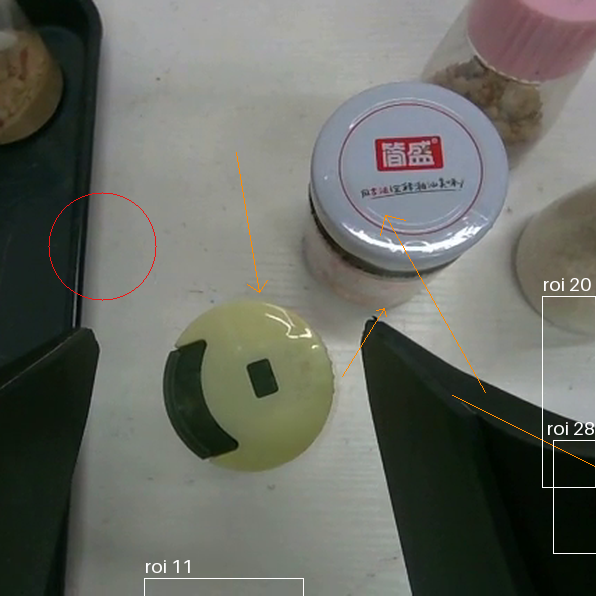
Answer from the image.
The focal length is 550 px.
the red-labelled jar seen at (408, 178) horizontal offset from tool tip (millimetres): 56 right
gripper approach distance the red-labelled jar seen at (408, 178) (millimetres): 49
